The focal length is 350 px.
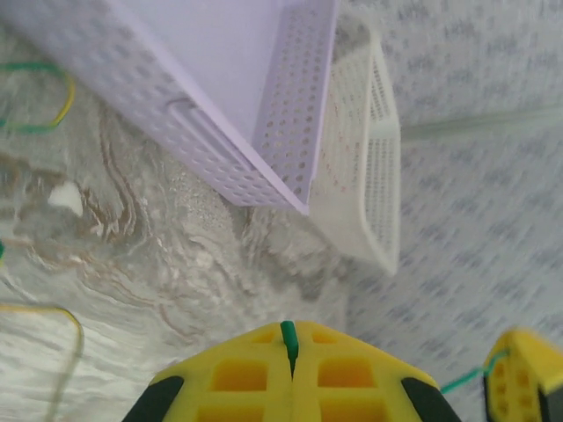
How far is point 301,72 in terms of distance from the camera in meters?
0.409

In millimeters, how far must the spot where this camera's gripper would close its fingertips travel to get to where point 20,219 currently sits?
169

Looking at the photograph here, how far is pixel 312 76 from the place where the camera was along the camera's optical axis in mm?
400

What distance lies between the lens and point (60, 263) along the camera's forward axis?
198mm

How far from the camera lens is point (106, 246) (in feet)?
0.739

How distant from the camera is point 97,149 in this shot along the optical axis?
22.2 cm

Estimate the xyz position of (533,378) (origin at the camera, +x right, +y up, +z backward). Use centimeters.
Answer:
(15.4, -10.4, -21.2)

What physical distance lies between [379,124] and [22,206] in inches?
26.36

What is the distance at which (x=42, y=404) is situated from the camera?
0.186 meters

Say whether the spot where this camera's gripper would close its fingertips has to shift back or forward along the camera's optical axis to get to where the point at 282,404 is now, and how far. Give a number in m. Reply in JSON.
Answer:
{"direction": "back", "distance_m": 0.037}

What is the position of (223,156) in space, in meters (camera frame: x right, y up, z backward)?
(-0.046, 0.041, -0.258)

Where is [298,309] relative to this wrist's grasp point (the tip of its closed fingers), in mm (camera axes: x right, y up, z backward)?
(17, -104, -394)

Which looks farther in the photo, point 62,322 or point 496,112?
point 496,112

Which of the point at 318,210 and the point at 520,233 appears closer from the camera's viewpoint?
the point at 318,210

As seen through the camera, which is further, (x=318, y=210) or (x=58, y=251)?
(x=318, y=210)

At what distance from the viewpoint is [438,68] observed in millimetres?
641

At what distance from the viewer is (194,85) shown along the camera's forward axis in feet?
0.619

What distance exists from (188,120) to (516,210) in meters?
0.696

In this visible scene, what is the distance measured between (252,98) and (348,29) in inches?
11.82

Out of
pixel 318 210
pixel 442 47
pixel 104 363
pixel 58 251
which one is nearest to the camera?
pixel 58 251

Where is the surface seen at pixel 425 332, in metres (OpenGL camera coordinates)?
(0.274, -0.238, -0.673)

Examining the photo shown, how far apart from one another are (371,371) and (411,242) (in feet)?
2.391

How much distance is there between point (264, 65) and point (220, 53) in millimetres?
91

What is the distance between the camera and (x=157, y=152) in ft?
0.878

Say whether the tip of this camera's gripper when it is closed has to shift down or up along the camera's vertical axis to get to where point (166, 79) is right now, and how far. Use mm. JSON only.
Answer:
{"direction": "up", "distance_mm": 108}

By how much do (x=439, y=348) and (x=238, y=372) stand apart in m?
0.694

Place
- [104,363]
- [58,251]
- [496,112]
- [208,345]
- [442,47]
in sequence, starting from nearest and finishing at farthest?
1. [58,251]
2. [104,363]
3. [208,345]
4. [442,47]
5. [496,112]
